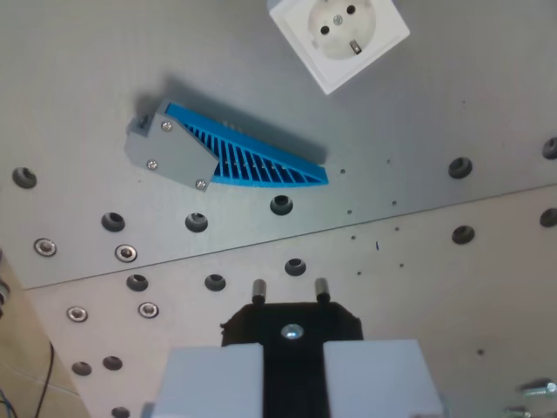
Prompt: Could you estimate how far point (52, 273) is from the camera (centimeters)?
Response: 44.6 cm.

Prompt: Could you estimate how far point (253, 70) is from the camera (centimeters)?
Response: 37.0 cm.

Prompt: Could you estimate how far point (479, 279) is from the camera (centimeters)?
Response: 46.1 cm.

